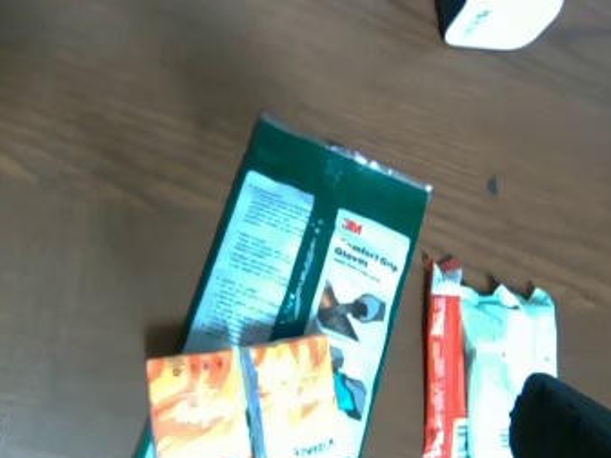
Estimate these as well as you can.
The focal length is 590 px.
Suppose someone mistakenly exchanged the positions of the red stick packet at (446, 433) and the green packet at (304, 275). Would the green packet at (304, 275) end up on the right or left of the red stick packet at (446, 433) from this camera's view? right
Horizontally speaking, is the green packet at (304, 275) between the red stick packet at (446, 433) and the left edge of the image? yes
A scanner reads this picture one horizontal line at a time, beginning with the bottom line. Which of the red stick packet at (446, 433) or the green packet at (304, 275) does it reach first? the red stick packet
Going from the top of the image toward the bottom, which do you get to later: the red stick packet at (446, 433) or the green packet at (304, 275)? the red stick packet
